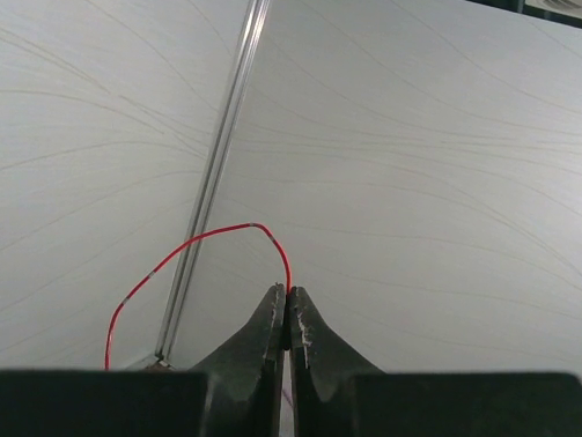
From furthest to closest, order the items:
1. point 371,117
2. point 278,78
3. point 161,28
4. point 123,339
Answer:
point 123,339
point 278,78
point 371,117
point 161,28

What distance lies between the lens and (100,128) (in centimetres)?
66.9

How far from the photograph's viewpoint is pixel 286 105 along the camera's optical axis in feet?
2.925

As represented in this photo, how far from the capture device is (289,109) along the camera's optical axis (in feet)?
2.917

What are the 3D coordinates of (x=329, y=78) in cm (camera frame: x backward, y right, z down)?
(-84.8, 7.1, -26.0)

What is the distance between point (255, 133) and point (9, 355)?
0.585 meters

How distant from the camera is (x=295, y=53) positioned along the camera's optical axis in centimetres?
86.7

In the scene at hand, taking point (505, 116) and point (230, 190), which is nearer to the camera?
point (505, 116)

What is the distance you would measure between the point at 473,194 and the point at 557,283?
19.9 cm

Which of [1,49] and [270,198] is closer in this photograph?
[1,49]

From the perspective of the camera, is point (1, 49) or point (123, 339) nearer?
point (1, 49)

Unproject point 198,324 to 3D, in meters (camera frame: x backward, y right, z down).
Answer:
(-1.086, -0.224, 0.257)

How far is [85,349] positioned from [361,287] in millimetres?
550

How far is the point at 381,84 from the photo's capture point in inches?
31.92

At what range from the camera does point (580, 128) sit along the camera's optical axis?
27.42 inches

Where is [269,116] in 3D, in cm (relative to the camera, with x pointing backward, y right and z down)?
(-91.1, -4.4, -20.3)

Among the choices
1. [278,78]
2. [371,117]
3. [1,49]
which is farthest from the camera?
[278,78]

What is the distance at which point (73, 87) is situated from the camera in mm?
598

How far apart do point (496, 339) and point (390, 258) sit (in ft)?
0.767

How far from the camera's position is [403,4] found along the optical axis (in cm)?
77.5

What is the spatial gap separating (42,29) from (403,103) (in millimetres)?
557

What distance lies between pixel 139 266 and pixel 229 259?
0.201 metres

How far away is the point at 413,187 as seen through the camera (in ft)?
2.673
